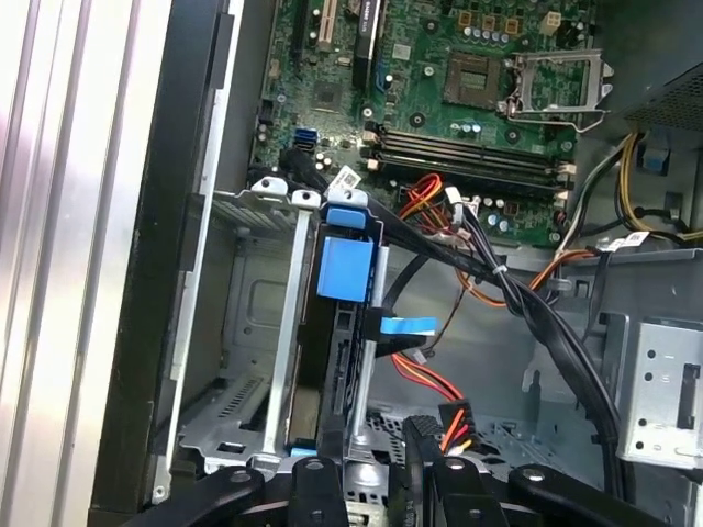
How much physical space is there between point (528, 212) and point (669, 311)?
0.14 meters

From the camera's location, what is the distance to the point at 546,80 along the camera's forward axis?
13.30 inches

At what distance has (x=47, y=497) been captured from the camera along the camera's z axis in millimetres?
338

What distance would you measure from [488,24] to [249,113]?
196 mm

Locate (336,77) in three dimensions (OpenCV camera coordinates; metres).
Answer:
(-0.009, -0.147, 0.334)

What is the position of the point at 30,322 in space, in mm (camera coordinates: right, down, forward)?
(-253, 43, 342)

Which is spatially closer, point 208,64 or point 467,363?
point 208,64

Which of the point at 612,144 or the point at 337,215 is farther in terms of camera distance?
the point at 612,144

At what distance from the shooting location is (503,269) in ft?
0.91

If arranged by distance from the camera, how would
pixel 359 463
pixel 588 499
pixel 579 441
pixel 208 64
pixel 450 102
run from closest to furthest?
pixel 588 499 < pixel 208 64 < pixel 359 463 < pixel 579 441 < pixel 450 102

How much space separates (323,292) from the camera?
0.19 m

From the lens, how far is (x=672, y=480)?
0.20 meters

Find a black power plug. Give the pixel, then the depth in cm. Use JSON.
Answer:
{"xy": [453, 419], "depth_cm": 20.8}

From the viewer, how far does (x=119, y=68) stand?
0.35 meters

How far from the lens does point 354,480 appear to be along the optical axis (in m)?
0.20

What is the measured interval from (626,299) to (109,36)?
0.42 meters

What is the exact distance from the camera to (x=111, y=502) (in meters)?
0.17

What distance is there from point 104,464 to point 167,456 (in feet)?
0.07
